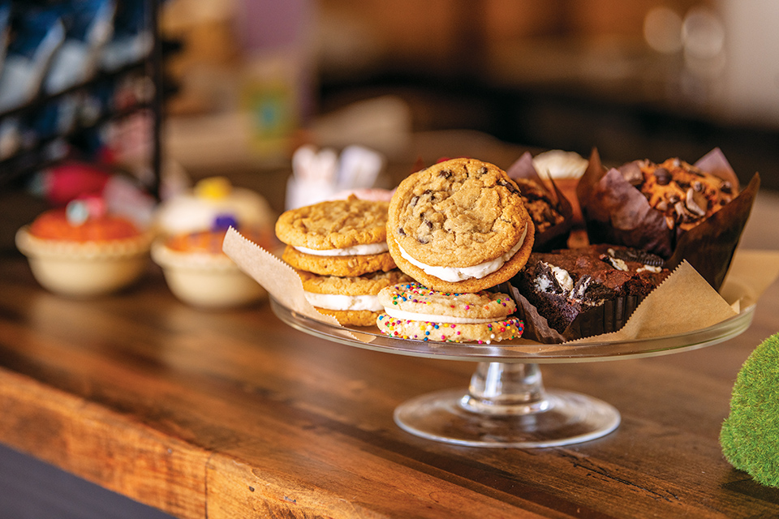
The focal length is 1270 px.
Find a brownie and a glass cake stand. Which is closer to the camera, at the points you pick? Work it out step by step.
Brownie: pixel (589, 286), depth ~ 71.5 cm
Glass cake stand: pixel (510, 382), depth ~ 81.4 cm
Comparison: 71.5 < 81.4
Closer to the camera: brownie
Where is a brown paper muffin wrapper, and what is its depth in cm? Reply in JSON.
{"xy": [651, 226], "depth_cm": 76.5}
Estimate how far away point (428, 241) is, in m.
0.70
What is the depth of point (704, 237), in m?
0.75
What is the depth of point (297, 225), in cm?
78.0
